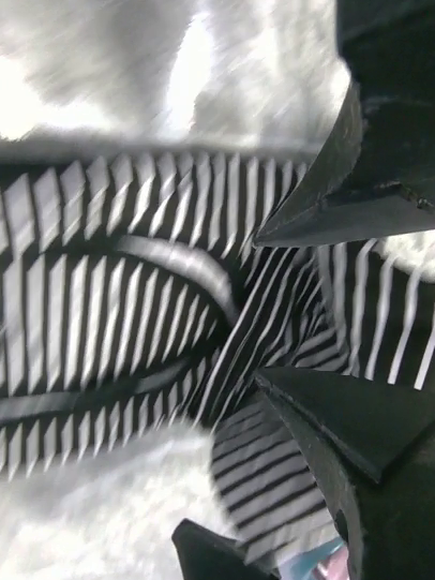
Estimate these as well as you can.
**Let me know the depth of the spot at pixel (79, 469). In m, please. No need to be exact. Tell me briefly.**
Roughly 0.29 metres from the viewpoint.

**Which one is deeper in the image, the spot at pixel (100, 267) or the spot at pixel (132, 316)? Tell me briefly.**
It would be the spot at pixel (132, 316).

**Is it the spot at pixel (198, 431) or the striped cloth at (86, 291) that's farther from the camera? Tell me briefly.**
The spot at pixel (198, 431) is the farther one.

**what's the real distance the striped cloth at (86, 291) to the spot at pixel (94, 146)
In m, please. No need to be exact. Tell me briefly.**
roughly 0.07 metres

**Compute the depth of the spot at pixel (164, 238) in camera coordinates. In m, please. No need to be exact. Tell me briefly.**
I'd estimate 0.20 metres.

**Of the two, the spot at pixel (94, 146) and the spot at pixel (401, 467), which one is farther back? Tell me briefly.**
the spot at pixel (94, 146)

